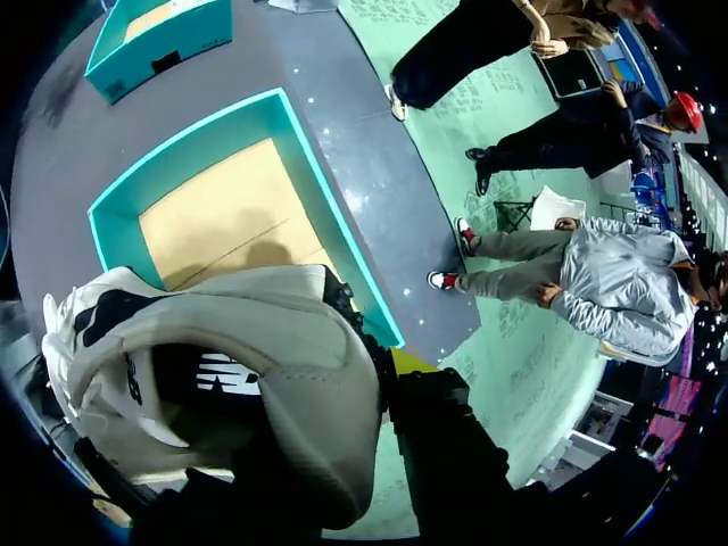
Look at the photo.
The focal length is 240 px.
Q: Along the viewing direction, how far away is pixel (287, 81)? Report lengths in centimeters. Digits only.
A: 34.1
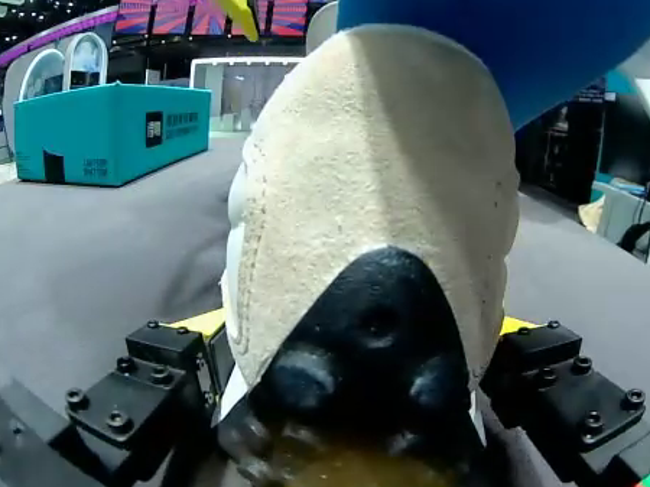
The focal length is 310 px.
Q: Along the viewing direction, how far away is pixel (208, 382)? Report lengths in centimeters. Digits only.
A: 8.0
